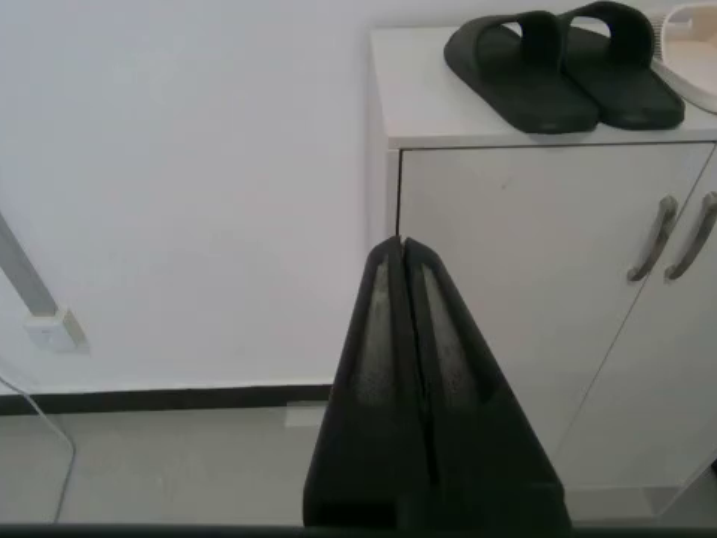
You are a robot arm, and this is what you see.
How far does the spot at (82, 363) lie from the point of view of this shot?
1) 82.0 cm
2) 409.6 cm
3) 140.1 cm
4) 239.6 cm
1) 82.0 cm
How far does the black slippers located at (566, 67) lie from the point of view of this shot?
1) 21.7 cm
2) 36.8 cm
2) 36.8 cm
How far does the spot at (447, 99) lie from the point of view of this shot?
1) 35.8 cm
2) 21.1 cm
1) 35.8 cm
